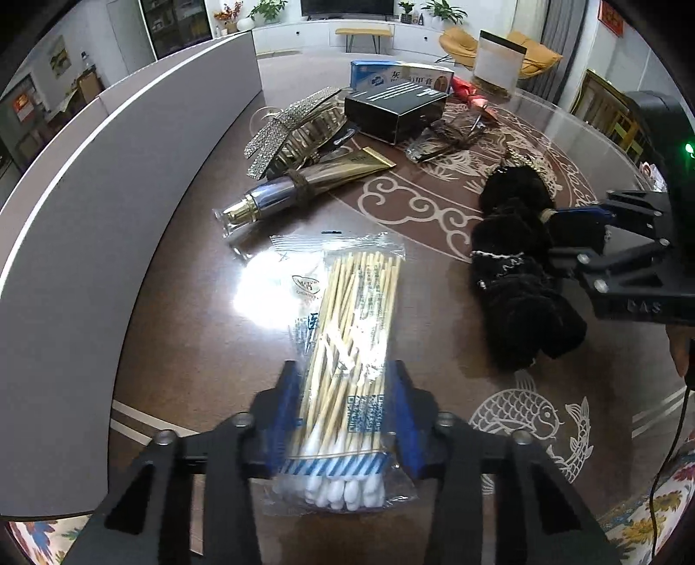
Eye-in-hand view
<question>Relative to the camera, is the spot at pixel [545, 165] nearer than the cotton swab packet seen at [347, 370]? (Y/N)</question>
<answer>N</answer>
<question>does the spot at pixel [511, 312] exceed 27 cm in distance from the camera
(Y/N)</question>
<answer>N</answer>
